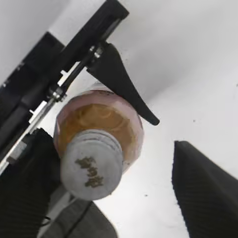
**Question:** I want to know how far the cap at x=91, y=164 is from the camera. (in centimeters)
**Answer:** 11.2 cm

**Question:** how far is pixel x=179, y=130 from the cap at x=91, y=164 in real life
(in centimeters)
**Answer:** 24.0 cm

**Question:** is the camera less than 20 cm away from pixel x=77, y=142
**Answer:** yes

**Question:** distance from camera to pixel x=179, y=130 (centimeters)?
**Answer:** 33.2 cm

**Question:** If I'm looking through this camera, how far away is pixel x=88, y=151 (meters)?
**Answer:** 0.111 m

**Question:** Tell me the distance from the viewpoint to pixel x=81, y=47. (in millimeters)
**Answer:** 155 mm

